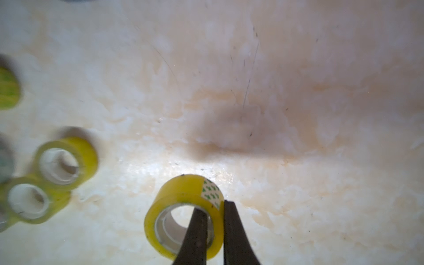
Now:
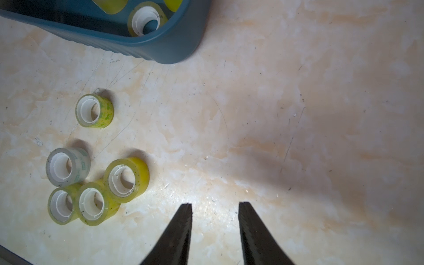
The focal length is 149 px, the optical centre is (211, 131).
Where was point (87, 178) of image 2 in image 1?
[14, 174]
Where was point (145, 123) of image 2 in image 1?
[73, 93]
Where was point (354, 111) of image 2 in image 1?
[308, 41]
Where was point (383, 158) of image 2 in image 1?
[332, 87]
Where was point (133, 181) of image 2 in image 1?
[76, 164]
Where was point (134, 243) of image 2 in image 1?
[101, 225]
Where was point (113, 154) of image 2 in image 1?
[40, 138]
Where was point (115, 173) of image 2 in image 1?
[50, 161]
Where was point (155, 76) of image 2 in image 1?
[66, 23]
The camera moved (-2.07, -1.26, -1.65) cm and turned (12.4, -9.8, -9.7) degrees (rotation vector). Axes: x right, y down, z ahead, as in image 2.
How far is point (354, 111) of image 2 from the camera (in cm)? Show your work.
Same point in image 1: (308, 41)
Lens distortion: small, but non-square pixels can throw off triangulation
Depth ≈ 15.4 cm
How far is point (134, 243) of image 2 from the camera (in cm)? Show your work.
Same point in image 1: (101, 225)
Lens distortion: small, but non-square pixels can throw off triangulation
Depth ≈ 18.5 cm
